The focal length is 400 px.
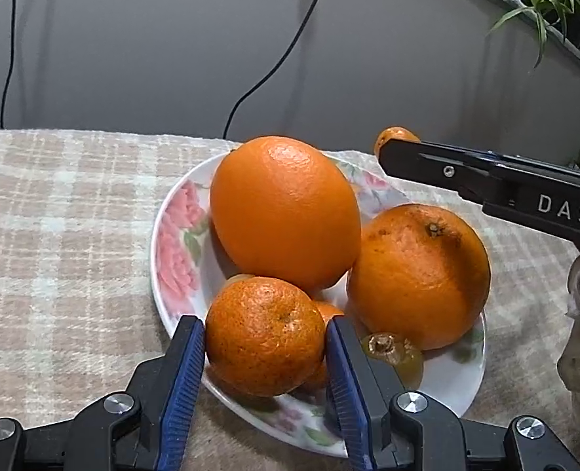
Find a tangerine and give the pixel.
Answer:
(264, 337)

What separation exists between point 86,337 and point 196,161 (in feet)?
0.467

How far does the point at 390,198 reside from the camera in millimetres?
254

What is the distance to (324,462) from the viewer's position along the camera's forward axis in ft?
0.515

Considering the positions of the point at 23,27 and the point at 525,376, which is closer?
the point at 525,376

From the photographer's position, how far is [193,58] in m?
0.380

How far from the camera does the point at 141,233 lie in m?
0.204

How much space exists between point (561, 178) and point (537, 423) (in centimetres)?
8.7

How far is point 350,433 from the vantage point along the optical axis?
84 mm

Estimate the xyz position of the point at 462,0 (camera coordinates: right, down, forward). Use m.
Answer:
(0.212, -0.278, 0.393)

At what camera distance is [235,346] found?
0.114 meters

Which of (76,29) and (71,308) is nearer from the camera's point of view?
(71,308)

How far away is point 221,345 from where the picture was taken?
0.116 m

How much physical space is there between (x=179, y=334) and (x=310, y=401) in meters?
0.072

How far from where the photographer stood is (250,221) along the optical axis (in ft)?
0.555

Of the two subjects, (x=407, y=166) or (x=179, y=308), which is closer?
(x=179, y=308)

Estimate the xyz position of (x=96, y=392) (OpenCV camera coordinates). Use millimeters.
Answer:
(-78, 65, 142)

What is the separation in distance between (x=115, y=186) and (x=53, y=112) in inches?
9.51
